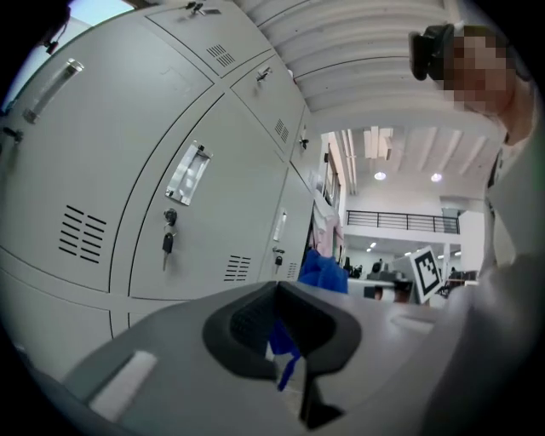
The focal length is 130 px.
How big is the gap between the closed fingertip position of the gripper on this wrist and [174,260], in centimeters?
18.6

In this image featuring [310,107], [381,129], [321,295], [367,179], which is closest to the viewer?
[321,295]

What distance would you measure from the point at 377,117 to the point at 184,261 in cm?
199.6

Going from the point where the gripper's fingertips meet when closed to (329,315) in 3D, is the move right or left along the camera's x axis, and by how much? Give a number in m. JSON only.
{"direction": "right", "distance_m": 0.020}

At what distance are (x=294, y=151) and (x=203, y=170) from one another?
1.218 feet

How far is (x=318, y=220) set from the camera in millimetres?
1238

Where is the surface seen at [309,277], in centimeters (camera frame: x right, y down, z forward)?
(4.2, 7.1, 14.2)

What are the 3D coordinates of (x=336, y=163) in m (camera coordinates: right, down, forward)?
(2.580, -2.231, 4.798)

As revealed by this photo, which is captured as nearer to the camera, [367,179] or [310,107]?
[310,107]

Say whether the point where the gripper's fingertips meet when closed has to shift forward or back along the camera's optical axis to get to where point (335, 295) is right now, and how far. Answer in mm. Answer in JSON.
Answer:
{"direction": "back", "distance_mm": 35}

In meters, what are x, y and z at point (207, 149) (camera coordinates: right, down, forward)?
(-0.125, -0.127, 0.207)

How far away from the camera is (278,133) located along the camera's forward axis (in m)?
0.377

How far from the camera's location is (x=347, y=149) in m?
4.210

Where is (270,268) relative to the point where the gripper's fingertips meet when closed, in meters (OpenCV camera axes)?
(-0.021, 0.107, 0.277)

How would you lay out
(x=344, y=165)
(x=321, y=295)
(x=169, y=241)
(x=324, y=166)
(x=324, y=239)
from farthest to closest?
(x=344, y=165) → (x=324, y=166) → (x=324, y=239) → (x=169, y=241) → (x=321, y=295)

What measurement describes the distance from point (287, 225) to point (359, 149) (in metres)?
5.768

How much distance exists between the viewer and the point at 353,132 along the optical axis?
12.106ft

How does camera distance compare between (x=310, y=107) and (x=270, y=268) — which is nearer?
(x=270, y=268)

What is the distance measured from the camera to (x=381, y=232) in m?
5.216

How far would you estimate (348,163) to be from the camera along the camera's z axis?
192.50 inches

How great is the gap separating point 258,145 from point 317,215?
106.5 cm

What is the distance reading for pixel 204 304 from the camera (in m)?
0.061

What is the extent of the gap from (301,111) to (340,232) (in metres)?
1.196

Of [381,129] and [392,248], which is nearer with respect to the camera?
[381,129]

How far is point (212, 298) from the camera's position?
6.9 cm

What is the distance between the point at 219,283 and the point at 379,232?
7.327 metres

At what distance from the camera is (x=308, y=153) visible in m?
0.579
